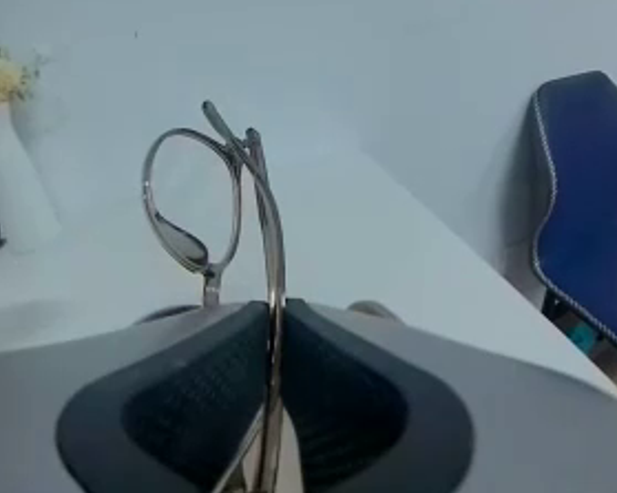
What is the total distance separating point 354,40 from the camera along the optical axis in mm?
499

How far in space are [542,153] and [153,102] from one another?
2.458 ft

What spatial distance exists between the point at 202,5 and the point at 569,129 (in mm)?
796

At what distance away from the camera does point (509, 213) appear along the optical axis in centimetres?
77.7

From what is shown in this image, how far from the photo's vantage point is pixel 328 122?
22.50 inches

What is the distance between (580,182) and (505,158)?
0.176m

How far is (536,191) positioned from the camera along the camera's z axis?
0.648 metres

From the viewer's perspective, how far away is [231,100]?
1.695 feet

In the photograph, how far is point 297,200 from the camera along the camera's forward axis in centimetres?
48.4

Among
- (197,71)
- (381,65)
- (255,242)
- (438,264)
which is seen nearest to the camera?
(438,264)

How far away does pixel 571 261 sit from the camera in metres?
0.673

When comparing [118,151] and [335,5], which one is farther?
[118,151]

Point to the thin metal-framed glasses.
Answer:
(202, 204)

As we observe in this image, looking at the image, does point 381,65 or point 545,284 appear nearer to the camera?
point 381,65

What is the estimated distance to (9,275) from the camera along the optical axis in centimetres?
42.2

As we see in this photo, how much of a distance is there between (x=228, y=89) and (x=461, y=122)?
470 mm

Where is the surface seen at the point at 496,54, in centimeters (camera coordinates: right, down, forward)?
(39.8, -36.6, 55.9)

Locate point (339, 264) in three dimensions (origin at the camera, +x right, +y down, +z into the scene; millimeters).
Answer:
(32, 19, 357)
